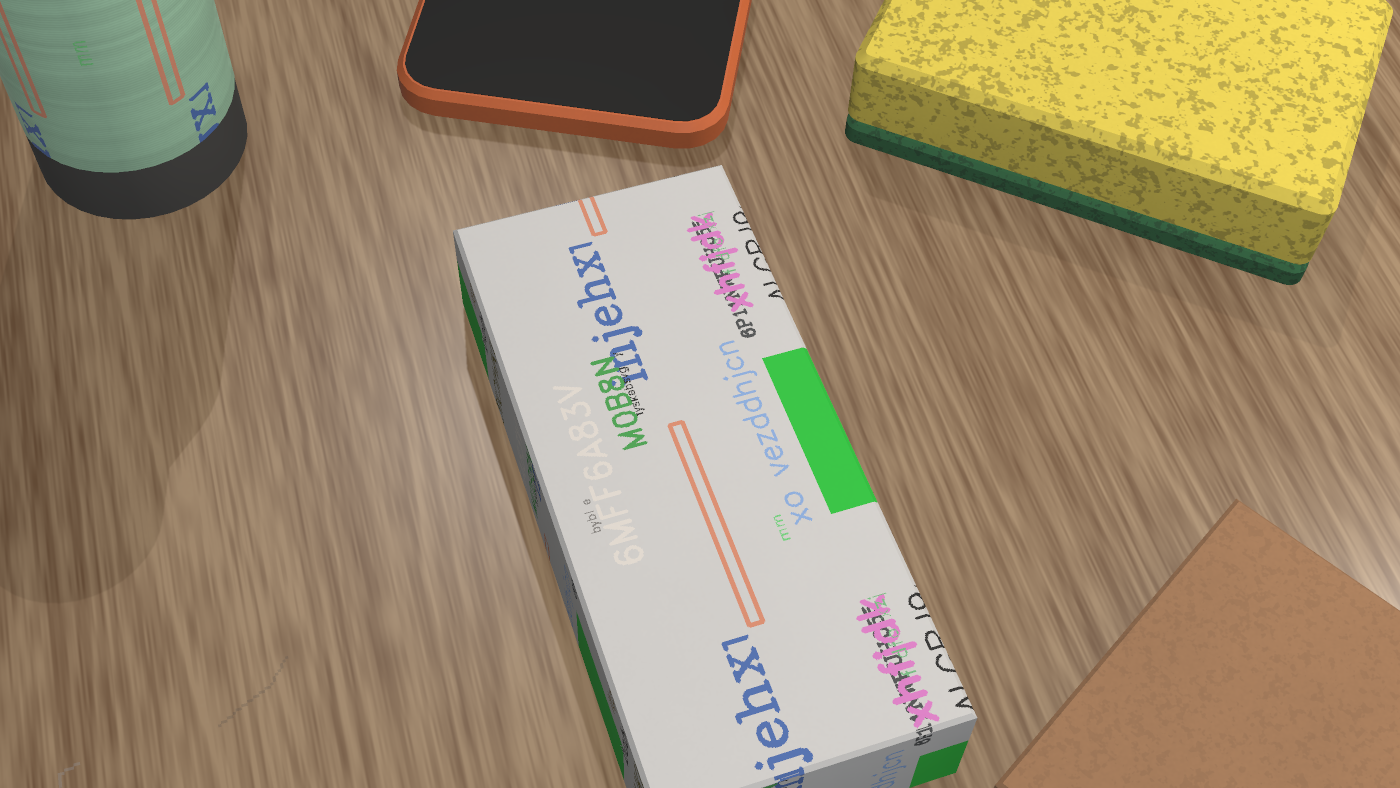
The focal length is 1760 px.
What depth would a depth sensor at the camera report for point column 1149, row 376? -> Approx. 355 mm
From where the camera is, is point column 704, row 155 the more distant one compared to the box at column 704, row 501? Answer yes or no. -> Yes
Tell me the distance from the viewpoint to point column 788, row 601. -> Approx. 296 mm
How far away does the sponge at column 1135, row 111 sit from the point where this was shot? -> Approx. 360 mm
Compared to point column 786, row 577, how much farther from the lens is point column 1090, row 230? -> Approx. 77 mm
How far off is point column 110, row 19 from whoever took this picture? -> Approx. 326 mm
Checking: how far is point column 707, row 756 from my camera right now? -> Approx. 280 mm
